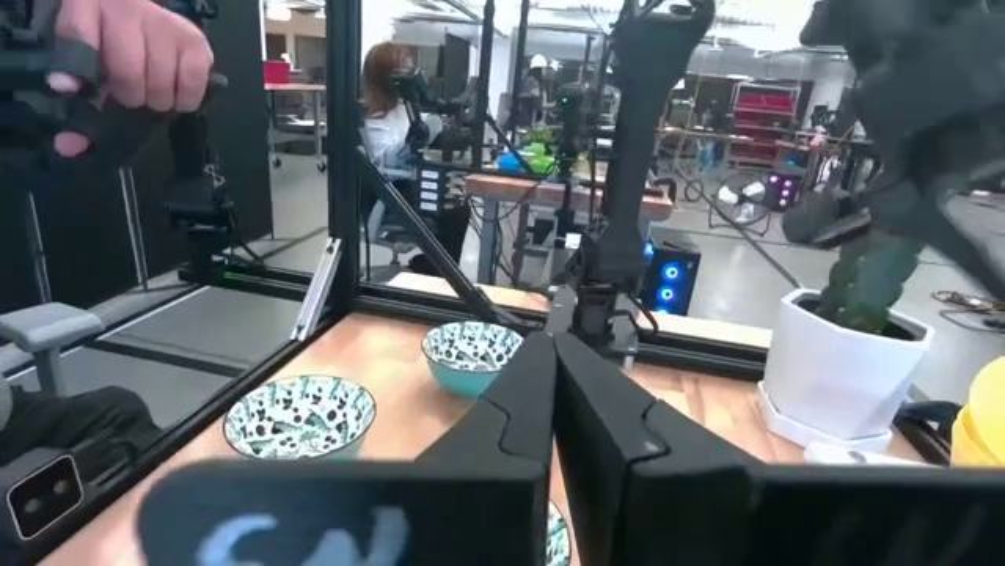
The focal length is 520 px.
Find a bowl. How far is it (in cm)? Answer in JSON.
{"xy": [302, 418], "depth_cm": 50.8}
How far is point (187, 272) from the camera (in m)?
0.878
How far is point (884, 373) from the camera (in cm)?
51.7
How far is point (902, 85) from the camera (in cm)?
27.4
